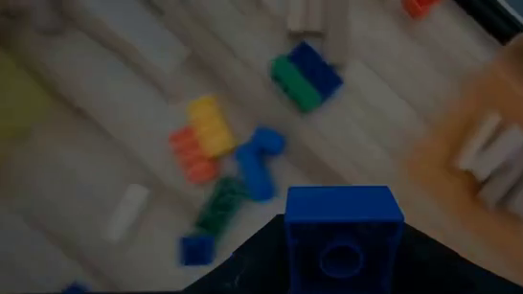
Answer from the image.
Q: If something moved straight from the lens to each object at the same pace, which trip, to the small blue brick at pixel x=313, y=67 or the block at pixel x=343, y=219, would be quicker?
A: the block
Q: Suppose a leash fixed at the camera lets a toy go as far as the small blue brick at pixel x=313, y=67 at most. Could the toy get to the block at pixel x=343, y=219?
A: yes
